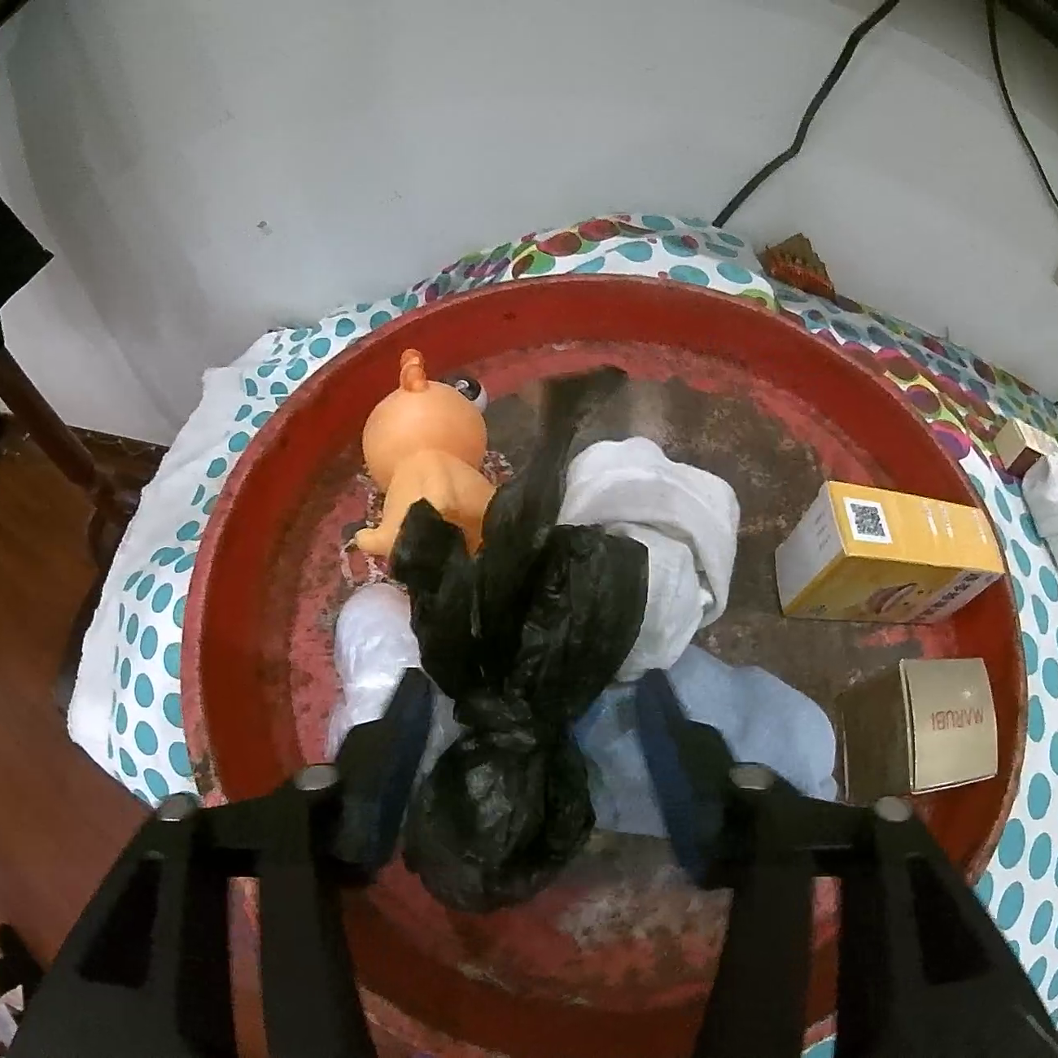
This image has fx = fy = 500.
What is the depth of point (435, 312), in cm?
21.1
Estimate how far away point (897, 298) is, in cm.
28.9
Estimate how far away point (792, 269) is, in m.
0.292
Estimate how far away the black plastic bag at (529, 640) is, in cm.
11.2
